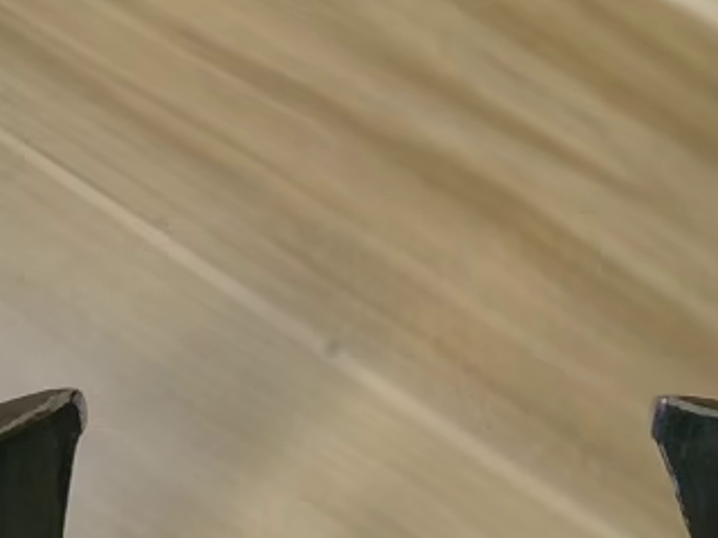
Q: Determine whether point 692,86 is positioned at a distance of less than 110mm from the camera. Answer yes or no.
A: no
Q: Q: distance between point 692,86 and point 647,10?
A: about 25mm
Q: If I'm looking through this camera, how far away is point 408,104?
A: about 223mm
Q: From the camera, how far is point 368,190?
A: about 212mm
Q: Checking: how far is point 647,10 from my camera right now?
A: about 243mm
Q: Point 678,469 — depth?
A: about 103mm
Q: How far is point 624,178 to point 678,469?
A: about 128mm
